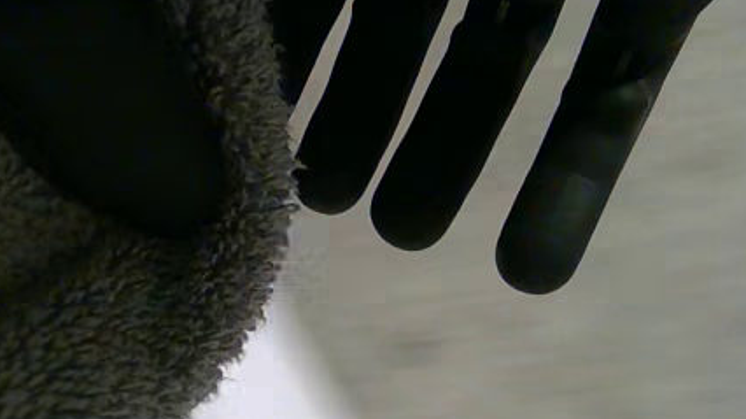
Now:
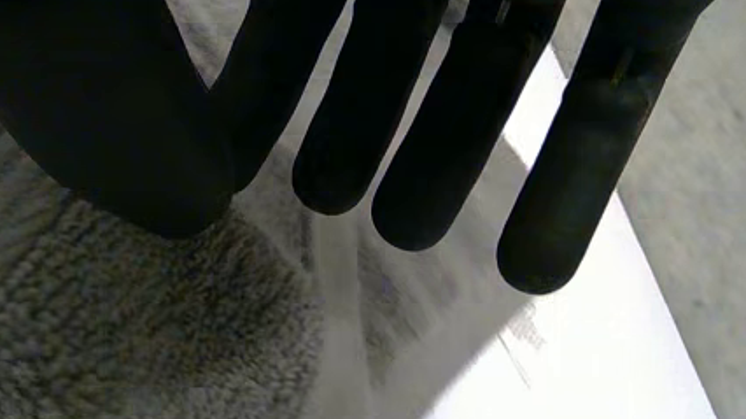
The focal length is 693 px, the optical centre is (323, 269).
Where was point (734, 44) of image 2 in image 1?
[497, 378]
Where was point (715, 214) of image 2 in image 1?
out of view
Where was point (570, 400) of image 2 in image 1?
out of view
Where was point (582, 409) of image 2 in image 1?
out of view
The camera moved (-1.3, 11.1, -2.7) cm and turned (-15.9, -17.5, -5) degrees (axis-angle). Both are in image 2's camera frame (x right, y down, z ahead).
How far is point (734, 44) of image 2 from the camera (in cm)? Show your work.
In image 1: (497, 378)
Lens distortion: small
Without the rotation = (497, 378) rotated by (15.9, 17.5, 5) degrees = (744, 212)
Disparity in y = 212 - 44 = 168 px
Pixels from centre = 212 - 269 = -57 px
Depth = (focal length · move down - pixels from centre · move ahead) / disparity = (693 · 11.1 - (-57) · (-2.7)) / 168 = (7692.3 - 153.9) / 168 = 7538.4 / 168 = 44.9 cm
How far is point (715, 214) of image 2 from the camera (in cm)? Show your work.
In image 1: out of view, so can't triangulate
Estimated depth ≈ 45.8 cm
